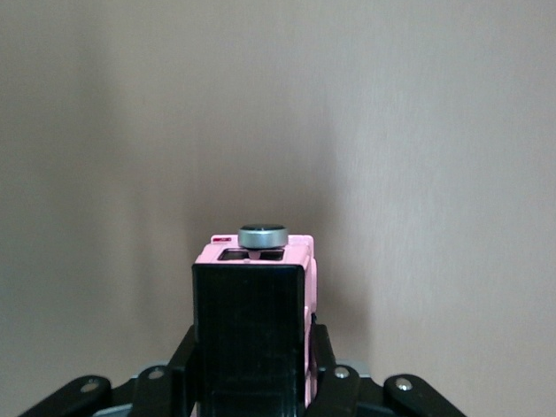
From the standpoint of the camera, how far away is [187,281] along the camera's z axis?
0.178 metres

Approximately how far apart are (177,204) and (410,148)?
11.9cm

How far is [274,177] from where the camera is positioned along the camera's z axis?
0.171m

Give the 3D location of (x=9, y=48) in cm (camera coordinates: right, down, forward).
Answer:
(-14.1, -8.4, 18.1)

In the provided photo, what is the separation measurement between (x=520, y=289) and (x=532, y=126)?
3.05 inches

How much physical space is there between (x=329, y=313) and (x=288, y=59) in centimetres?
12.7

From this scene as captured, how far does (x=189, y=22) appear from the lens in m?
0.171

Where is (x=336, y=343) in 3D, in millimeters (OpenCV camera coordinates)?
(30, 69, 172)

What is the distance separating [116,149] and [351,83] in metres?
0.123

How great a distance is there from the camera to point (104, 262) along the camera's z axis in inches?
7.17

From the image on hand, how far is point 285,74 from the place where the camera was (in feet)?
0.550

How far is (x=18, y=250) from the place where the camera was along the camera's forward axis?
187 millimetres

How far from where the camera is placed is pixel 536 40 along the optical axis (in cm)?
15.6

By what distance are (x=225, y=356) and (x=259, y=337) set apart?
0.014 m

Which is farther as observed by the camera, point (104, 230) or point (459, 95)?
point (104, 230)

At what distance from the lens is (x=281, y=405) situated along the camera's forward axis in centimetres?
11.8

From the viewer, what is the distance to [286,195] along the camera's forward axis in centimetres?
17.1

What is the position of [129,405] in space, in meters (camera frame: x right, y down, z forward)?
(-0.046, 0.061, 0.105)

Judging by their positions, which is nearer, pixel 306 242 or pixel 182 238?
pixel 306 242

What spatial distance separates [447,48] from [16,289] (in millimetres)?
255
